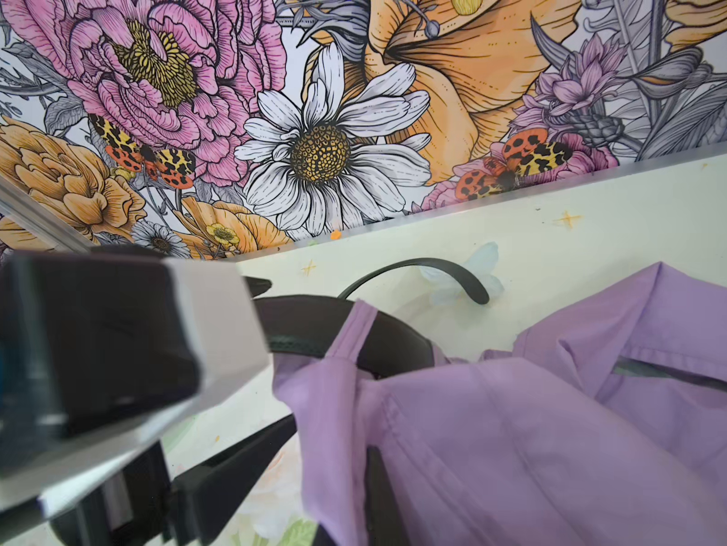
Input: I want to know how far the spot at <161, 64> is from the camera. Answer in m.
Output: 0.398 meters
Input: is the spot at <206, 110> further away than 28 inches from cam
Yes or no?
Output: No
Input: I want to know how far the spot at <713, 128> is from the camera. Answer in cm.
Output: 38.9 centimeters
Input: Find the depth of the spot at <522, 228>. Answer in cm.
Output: 41.0 centimeters
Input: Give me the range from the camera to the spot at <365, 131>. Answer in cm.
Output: 43.5 centimeters
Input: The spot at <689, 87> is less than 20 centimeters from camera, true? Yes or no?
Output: No
